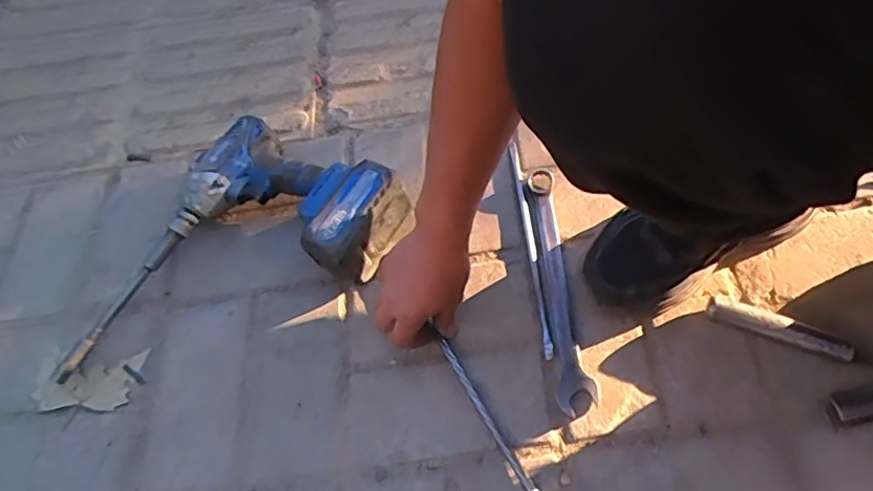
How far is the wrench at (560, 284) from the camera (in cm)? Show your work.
Edge pixels: (544, 170), (580, 416)
Real size across the view: about 25.6 cm
Size in the image = sqrt((580 - 544)^2 + (416 - 170)^2) = 249 px
Focal length: about 600 px
Depth = focal length * real size / size in the image = 600 * 25.6 / 249 = 61.7 cm
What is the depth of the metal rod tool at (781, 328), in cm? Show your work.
Edge pixels: (708, 304), (855, 354)
Real size across the view: about 14.9 cm
Size in the image = sqrt((855 - 708)^2 + (354 - 304)^2) = 155 px
Depth = focal length * real size / size in the image = 600 * 14.9 / 155 = 57.7 cm
